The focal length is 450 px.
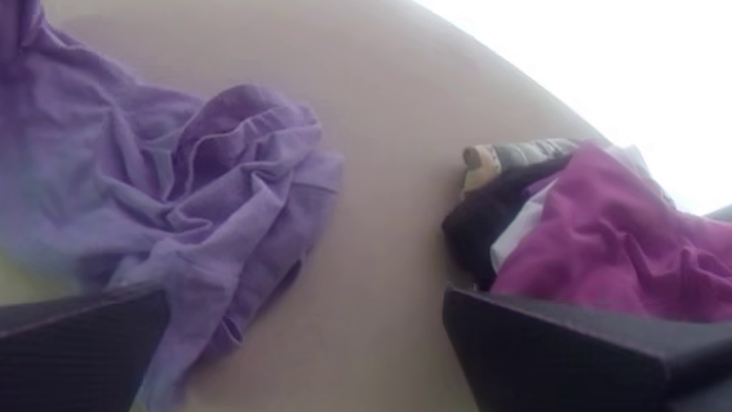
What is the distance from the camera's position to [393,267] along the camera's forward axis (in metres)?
0.35

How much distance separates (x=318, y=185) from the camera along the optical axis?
306 millimetres

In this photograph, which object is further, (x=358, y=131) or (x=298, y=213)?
(x=358, y=131)

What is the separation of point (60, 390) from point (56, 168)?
30.2 centimetres

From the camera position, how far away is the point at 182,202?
0.979 ft

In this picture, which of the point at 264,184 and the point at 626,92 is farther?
the point at 626,92

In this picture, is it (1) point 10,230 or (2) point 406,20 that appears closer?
(1) point 10,230

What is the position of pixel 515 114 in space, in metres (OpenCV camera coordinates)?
(0.156, -0.092, 0.433)

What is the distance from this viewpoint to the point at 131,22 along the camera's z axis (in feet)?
1.12

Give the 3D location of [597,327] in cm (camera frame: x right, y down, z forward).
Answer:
(3.7, 1.9, 6.1)

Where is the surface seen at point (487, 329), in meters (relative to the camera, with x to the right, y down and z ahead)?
(0.026, 0.026, 0.088)

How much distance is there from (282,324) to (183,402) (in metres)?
0.09

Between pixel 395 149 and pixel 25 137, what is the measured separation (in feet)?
1.04

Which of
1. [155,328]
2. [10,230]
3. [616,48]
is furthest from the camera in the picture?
[616,48]

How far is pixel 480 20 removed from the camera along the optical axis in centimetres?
46.5

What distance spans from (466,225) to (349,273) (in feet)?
0.32

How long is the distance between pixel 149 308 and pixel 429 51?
395 mm

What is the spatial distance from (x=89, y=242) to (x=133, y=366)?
0.24 metres

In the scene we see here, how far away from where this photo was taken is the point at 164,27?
0.35 meters

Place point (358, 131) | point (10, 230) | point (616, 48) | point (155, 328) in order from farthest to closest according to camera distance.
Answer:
1. point (616, 48)
2. point (358, 131)
3. point (10, 230)
4. point (155, 328)

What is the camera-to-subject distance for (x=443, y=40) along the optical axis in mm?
435

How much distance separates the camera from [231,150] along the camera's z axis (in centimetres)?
31.8

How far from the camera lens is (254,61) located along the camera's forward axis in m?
0.36
